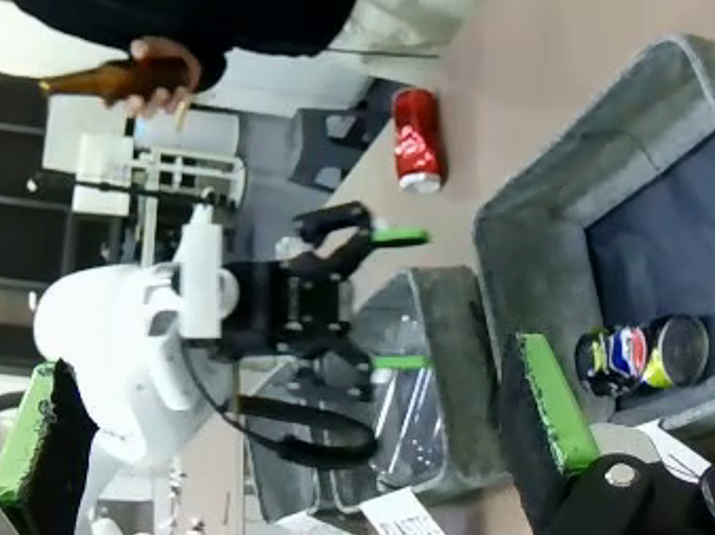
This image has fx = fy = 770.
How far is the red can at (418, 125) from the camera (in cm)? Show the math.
True size ≈ 12.7 cm
Edge pixels: (416, 89), (422, 190)
Size in pixels = √((422 - 416)² + (190 - 89)²) = 101 px
Depth = focal length × true size / size in pixels = 770 × 12.7 / 101 = 96.8 cm
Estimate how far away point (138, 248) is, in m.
5.448
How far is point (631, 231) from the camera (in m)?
0.571
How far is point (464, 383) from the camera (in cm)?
69.6
